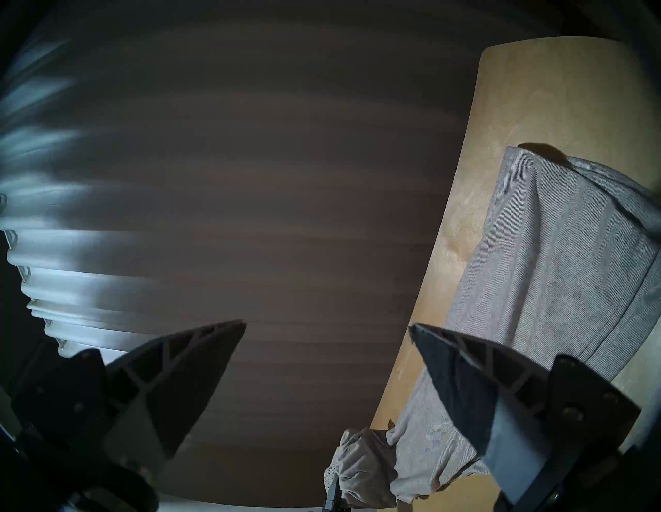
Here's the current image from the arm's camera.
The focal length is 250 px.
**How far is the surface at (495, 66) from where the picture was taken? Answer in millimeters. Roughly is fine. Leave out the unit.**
297

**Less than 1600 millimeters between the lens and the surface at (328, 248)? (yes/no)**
yes

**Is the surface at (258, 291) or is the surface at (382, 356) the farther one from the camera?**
surface at (382, 356)

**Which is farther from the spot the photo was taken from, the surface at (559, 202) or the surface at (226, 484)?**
surface at (226, 484)

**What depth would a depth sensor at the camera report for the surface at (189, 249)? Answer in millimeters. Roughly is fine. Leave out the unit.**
1013

